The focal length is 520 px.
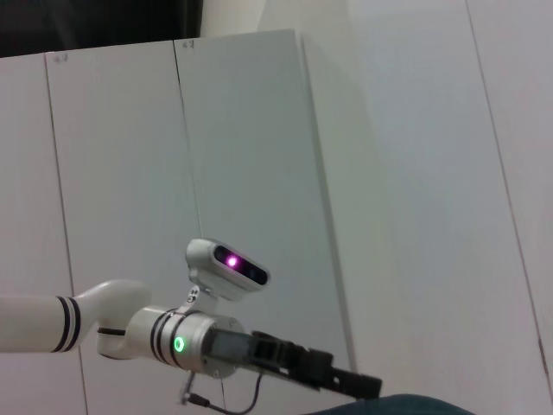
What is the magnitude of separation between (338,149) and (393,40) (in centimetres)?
34.8

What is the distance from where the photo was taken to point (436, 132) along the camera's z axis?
0.784 m

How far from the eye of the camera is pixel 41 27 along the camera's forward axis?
321.5 cm

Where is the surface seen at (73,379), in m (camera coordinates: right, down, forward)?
(-0.504, 0.413, 1.277)

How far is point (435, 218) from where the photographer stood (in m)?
0.823

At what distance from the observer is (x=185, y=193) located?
131.2cm

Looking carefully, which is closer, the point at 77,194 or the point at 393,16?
the point at 393,16

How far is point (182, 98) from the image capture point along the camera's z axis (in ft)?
4.408

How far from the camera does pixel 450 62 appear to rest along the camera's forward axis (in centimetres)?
72.9

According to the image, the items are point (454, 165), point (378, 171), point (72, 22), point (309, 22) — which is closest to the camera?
point (454, 165)

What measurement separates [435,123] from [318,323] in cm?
65.9

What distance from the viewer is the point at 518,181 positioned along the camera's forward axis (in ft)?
2.082

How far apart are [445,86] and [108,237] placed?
889 millimetres

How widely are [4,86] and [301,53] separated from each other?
2.474 feet

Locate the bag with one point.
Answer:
[406, 405]

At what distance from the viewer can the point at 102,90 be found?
1339 millimetres

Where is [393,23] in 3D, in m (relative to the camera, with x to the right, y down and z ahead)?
(0.182, -0.304, 0.863)

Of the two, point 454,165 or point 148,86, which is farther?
point 148,86
